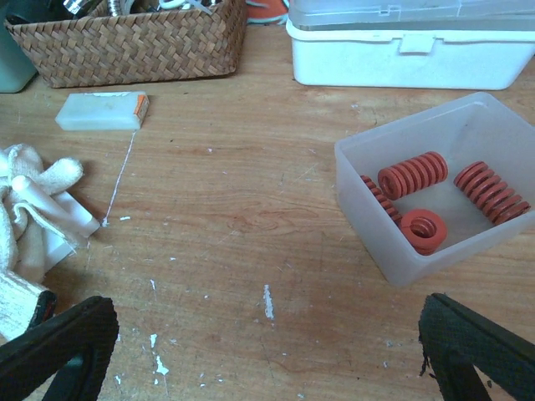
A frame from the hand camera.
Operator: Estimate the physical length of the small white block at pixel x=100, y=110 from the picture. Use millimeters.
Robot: 100
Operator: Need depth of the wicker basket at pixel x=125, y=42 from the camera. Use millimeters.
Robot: 370
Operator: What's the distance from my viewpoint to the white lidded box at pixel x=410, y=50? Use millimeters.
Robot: 336
